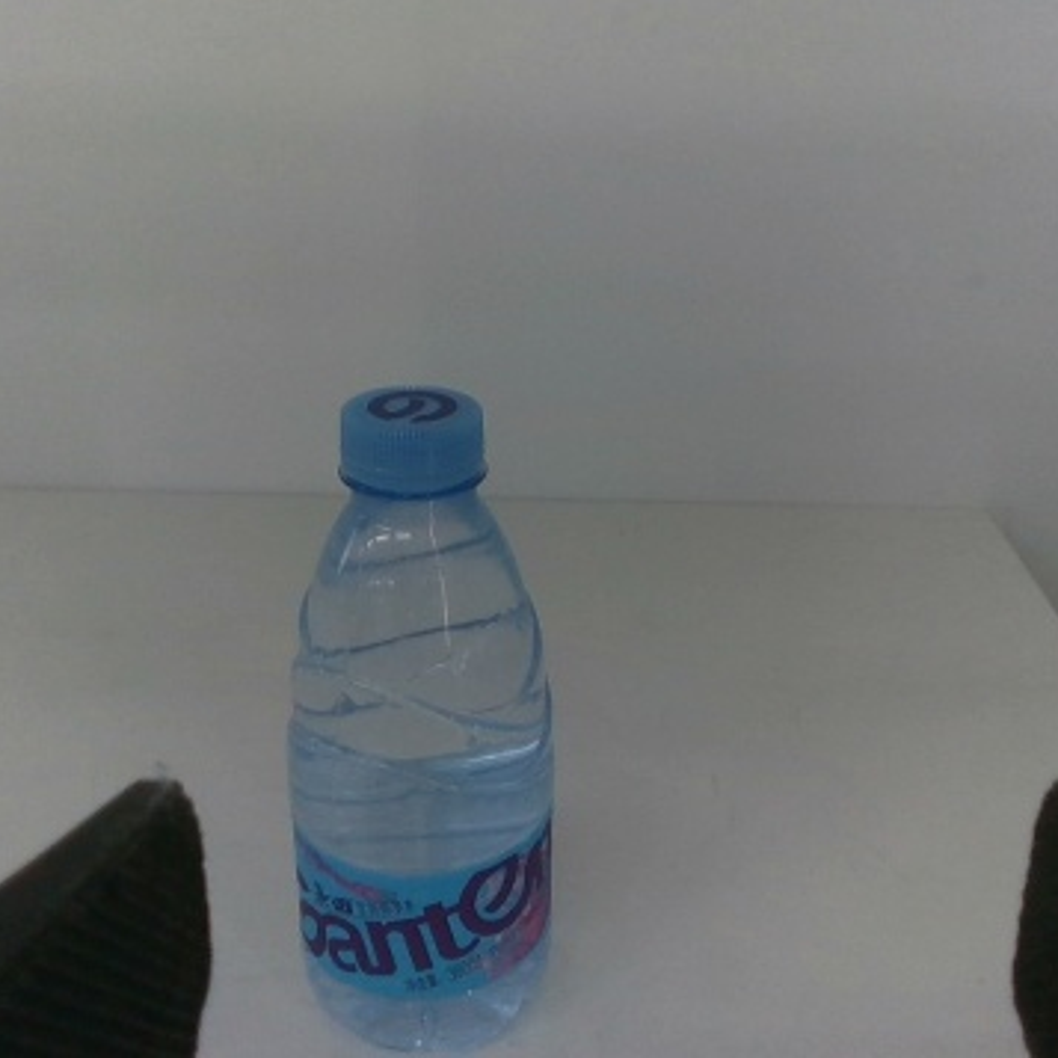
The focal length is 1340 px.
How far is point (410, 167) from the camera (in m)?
0.595
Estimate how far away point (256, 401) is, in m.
0.646
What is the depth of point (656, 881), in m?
0.417
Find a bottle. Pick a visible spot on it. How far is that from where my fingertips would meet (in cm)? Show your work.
Where the fingertips would meet: at (620, 881), depth ≈ 11.9 cm
Bottle: at (422, 697), depth ≈ 31.1 cm
Forward = object depth − fingertip depth = 31.1 − 11.9 = 19.2 cm
Right of the fingertips ≈ -3.5 cm
Down from the fingertips ≈ 0.9 cm
Straight-line distance = √(forward² + right² + down²) = √(19.2² + (-3.5)² + 0.9²) = 19.5 cm
